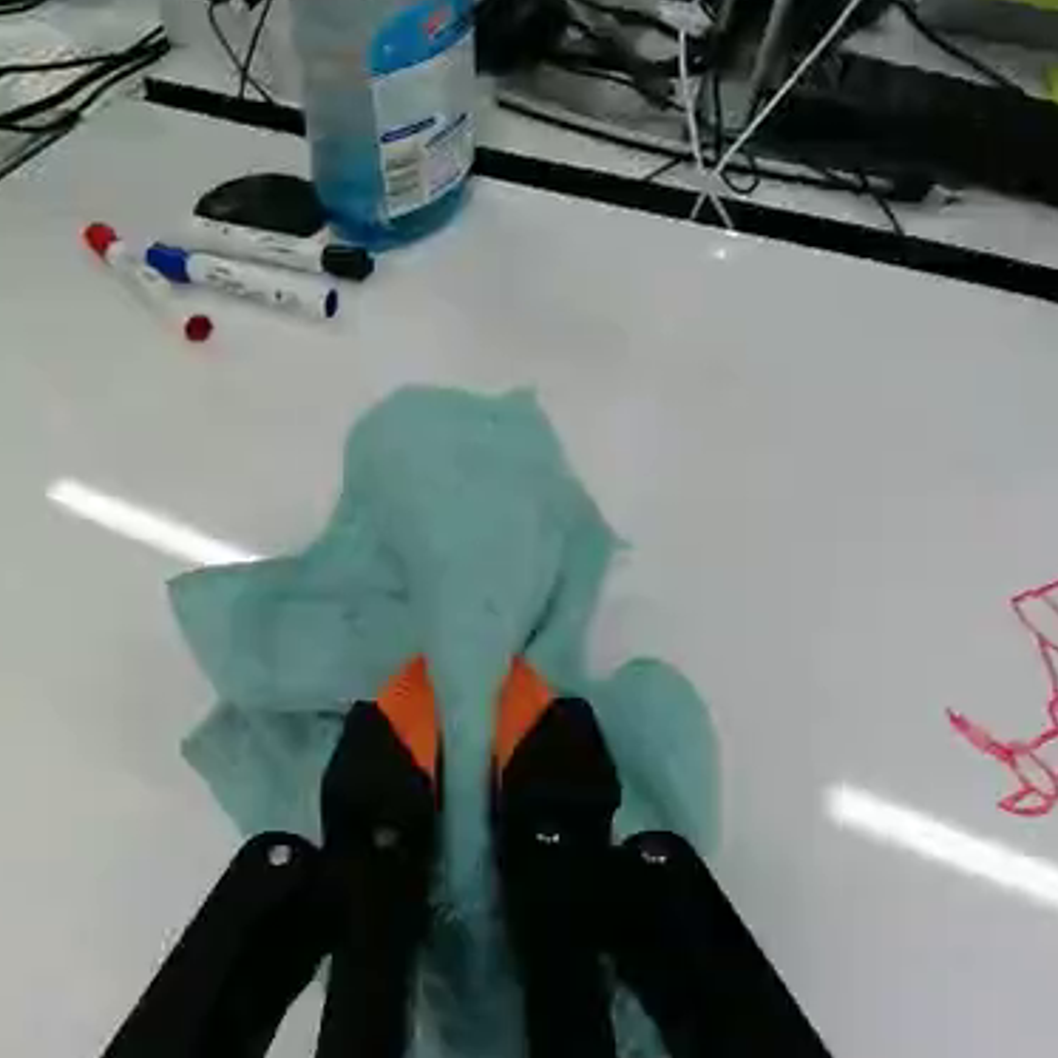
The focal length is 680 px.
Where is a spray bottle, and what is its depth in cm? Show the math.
Pixel: (387, 86)
Opposite edges: (300, 66), (476, 59)
Apparent size = sqrt((476 - 300)**2 + (66 - 59)**2) = 176 px
Actual size ~ 9.8 cm
Distance from the camera = focal length * actual size / apparent size = 680 * 9.8 / 176 = 37.9 cm
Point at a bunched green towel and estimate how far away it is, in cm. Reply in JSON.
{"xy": [477, 526], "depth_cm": 18.5}
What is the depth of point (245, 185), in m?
0.46
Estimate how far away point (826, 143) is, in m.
0.46
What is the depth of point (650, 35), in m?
0.54
